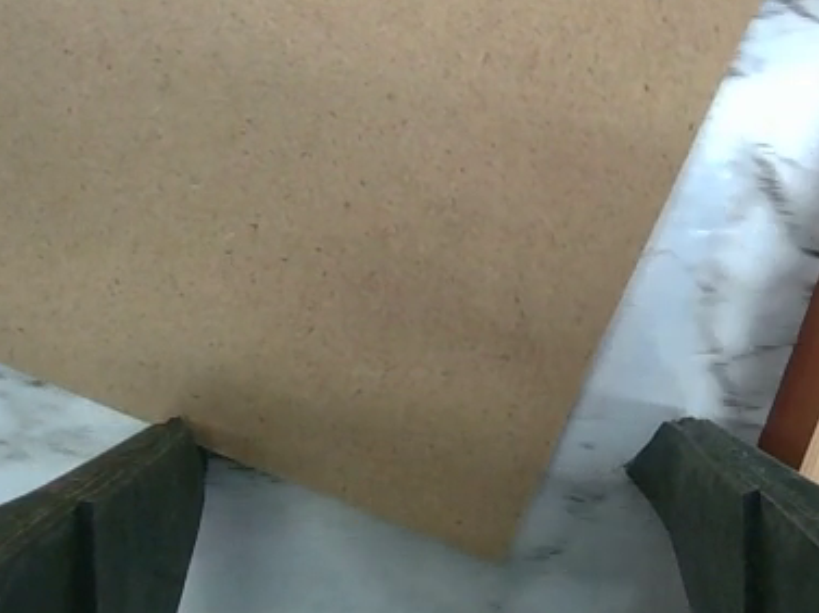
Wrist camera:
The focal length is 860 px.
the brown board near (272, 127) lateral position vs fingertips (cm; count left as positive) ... 2.6
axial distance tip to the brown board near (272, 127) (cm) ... 3.6
